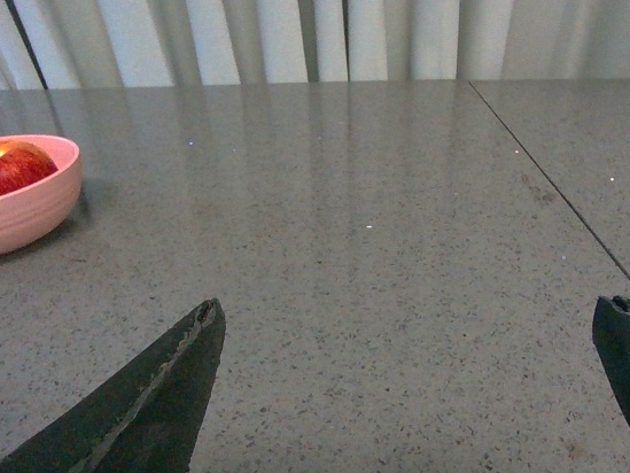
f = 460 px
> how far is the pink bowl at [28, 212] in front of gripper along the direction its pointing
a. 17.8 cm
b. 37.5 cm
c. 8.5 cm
a
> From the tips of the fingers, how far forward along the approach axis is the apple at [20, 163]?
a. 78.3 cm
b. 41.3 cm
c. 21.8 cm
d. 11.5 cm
c
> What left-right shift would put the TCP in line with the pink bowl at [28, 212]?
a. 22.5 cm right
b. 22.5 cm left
b
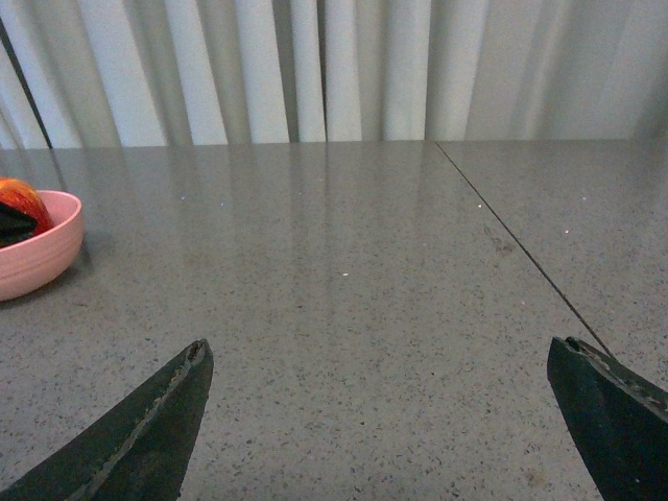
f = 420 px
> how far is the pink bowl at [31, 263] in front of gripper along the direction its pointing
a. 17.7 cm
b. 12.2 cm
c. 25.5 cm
a
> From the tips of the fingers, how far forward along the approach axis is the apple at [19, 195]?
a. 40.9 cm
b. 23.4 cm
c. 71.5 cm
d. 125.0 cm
b
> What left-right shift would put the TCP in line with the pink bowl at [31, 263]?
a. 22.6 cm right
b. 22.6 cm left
b
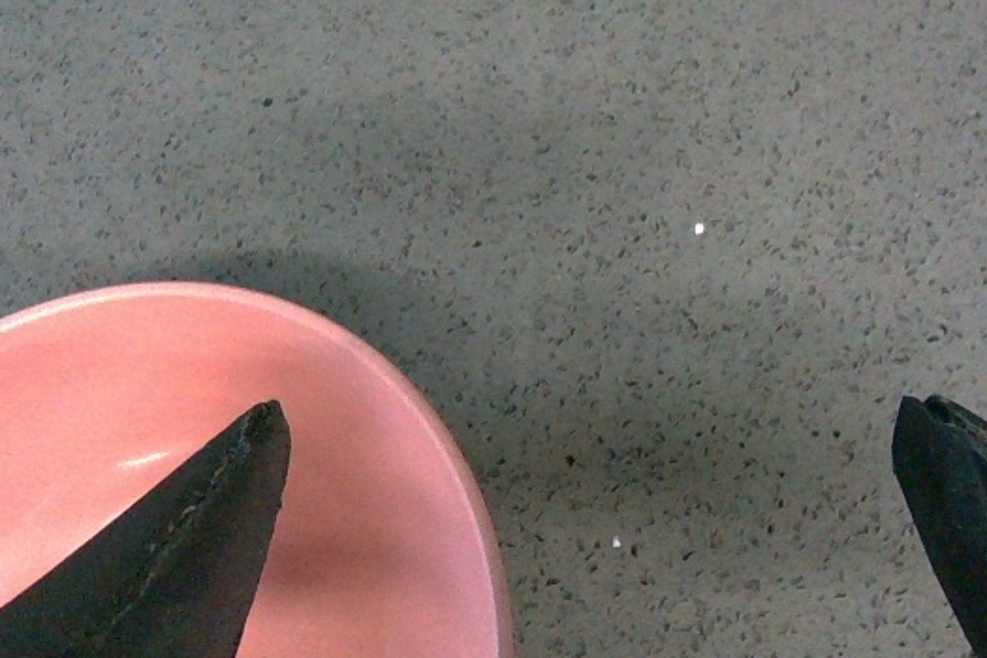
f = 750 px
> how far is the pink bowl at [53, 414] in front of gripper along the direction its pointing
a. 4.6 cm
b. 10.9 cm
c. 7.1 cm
a
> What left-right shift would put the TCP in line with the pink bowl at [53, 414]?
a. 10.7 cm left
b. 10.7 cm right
a
